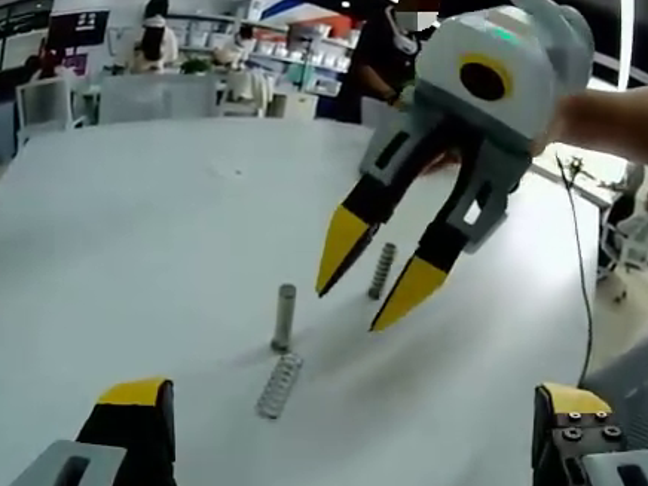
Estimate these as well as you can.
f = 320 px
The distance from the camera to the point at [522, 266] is 42.1 cm.
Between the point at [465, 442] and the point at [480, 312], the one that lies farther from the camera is the point at [480, 312].
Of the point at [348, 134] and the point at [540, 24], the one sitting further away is the point at [348, 134].
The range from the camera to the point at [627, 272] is 277.0 cm.
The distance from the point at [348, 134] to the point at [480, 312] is 96.3 cm.
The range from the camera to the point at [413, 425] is 18.1 cm.
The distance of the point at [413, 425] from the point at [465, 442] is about 4.0 cm.
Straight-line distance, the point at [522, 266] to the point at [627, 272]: 448.1 cm.
